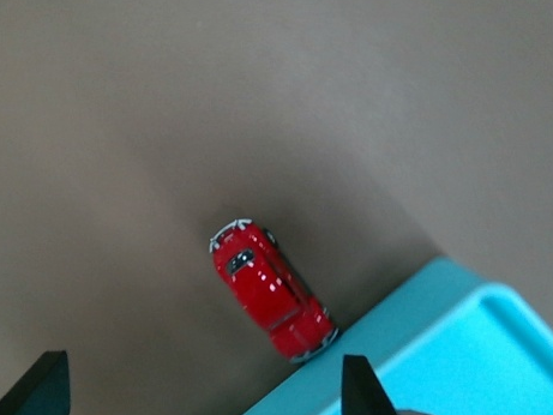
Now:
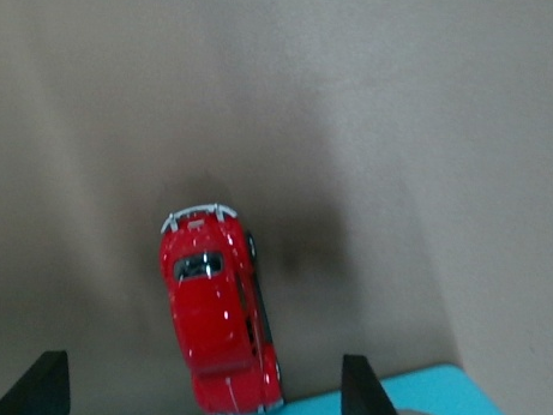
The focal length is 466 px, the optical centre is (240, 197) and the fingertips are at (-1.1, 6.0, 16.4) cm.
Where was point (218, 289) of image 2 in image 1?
[260, 272]
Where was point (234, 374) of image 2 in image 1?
[294, 322]
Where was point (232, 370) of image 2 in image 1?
[290, 319]
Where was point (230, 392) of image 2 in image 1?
[296, 335]
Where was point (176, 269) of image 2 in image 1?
[228, 271]
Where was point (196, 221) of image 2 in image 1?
[228, 236]
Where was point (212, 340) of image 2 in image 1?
[267, 304]
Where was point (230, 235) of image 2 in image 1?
[253, 235]
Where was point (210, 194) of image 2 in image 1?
[230, 216]
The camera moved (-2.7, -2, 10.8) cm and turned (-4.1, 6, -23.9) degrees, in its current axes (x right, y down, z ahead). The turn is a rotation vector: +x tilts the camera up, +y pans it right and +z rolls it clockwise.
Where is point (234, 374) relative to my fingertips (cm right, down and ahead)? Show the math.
In image 1: (294, 322)
Lens distortion: small
Corrected for the turn = (294, 322) rotated by (4.1, -6, 23.9) degrees = (198, 289)
Parallax in y = 289 − 374 = -85 px
Pixels from centre = 289 − 197 = 92 px
Depth = (focal length × move down − pixels from centre × move ahead) ÷ parallax = (466 × (-2) − 92 × 10.8) ÷ (-85) = (-932 − 993.6) ÷ (-85) = -1925.6 ÷ (-85) = 22.7 cm
Right of the camera = (x − centre x) × depth ÷ focal length = (234 − 240) × 22.7 ÷ 466 = -0.3 cm
Down from the camera = (y − centre y) × depth ÷ focal length = (374 − 197) × 22.7 ÷ 466 = 8.6 cm
Offset = (right, down, depth) − fingertips = (-0.3, 8.6, 22.7) − (-1.1, 6.0, 16.4) = (0.8, 2.6, 6.3) cm
Between the fingers? no
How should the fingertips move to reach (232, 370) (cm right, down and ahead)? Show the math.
In image 1: (290, 319)
Lens distortion: small
Corrected for the turn = (290, 319) rotated by (4.1, -6, 23.9) degrees = (196, 284)
Parallax in y = 284 − 370 = -86 px
Pixels from centre = 284 − 197 = 87 px
Depth = (focal length × move down − pixels from centre × move ahead) ÷ parallax = (466 × (-2) − 87 × 10.8) ÷ (-86) = (-932 − 939.6) ÷ (-86) = -1871.6 ÷ (-86) = 21.8 cm
Right of the camera = (x − centre x) × depth ÷ focal length = (232 − 240) × 21.8 ÷ 466 = -0.4 cm
Down from the camera = (y − centre y) × depth ÷ focal length = (370 − 197) × 21.8 ÷ 466 = 8.1 cm
Offset = (right, down, depth) − fingertips = (-0.4, 8.1, 21.8) − (-1.1, 6.0, 16.4) = (0.7, 2.1, 5.4) cm
Between the fingers? no
